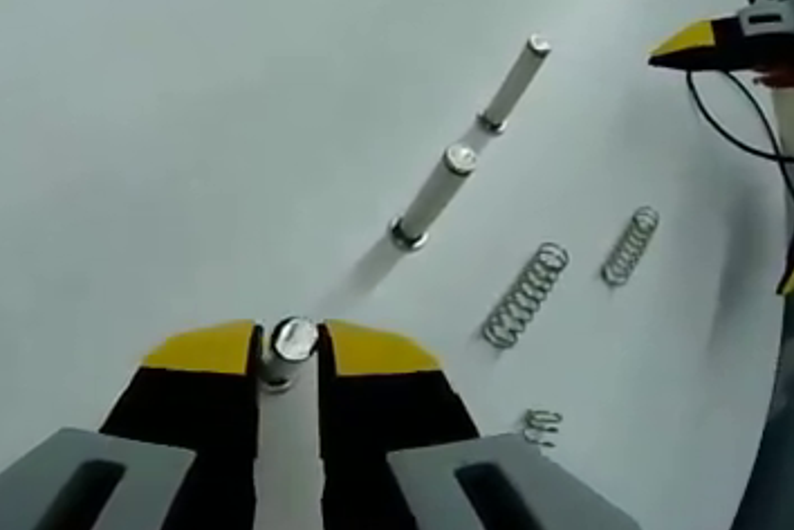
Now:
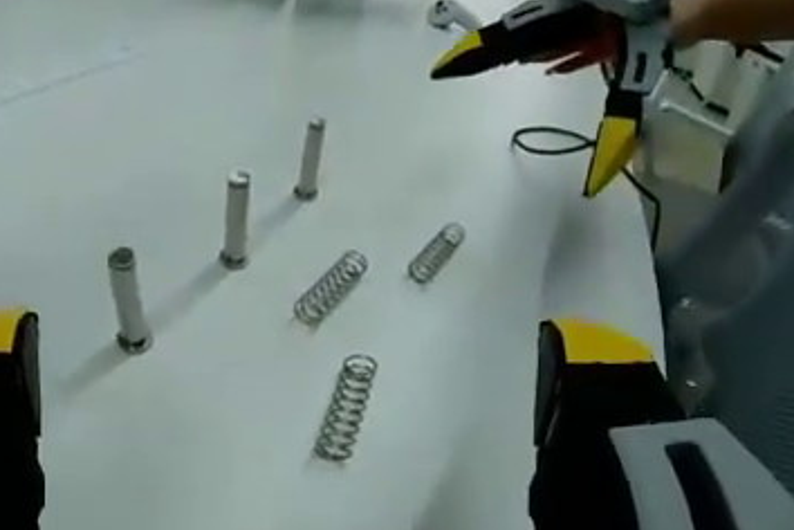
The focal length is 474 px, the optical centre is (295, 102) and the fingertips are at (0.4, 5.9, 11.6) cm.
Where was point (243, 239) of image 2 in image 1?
[430, 218]
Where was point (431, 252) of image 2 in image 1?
[625, 247]
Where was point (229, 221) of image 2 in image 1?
[420, 195]
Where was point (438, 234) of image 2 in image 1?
[631, 221]
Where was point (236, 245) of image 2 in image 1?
[417, 222]
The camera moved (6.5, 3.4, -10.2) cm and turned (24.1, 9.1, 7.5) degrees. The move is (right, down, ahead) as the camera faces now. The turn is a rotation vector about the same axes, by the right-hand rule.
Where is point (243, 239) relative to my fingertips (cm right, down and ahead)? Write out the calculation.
Same point in image 1: (430, 218)
Lens distortion: small
Without the rotation = (430, 218) rotated by (-24.1, -9.1, -7.5) degrees = (401, 440)
Disparity in y = 440 - 239 = 201 px
Pixels from centre = 440 - 102 = 338 px
Depth = (focal length × move down - pixels from centre × move ahead) / disparity = (474 × 3.4 - 338 × (-10.2)) / 201 = (1611.6 - (-3447.6)) / 201 = 5059.2 / 201 = 25.2 cm
Right of the camera ≈ -2.8 cm
Down from the camera ≈ 7.5 cm
Offset = (right, down, depth) - fingertips = (-2.8, 7.5, 25.2) - (0.4, 5.9, 11.6) = (-3.2, 1.6, 13.6) cm
Is that point where the fingertips would close? no
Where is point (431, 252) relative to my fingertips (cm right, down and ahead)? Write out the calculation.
Same point in image 1: (625, 247)
Lens distortion: too large to triangulate
Depth ≈ 26.7 cm
Right of the camera ≈ 8.2 cm
Down from the camera ≈ 9.0 cm
Offset = (right, down, depth) - fingertips = (8.2, 9.0, 26.7) - (0.4, 5.9, 11.6) = (7.8, 3.1, 15.1) cm
Is that point where the fingertips would close? no
